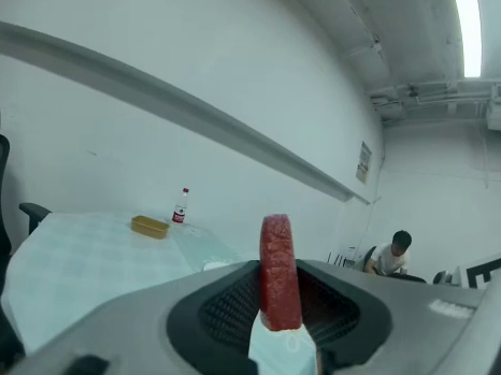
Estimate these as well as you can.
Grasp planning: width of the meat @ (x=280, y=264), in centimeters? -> 2.2 cm.
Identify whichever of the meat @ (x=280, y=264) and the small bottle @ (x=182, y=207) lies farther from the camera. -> The small bottle.
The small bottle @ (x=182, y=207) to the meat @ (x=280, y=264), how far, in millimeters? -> 889 mm.
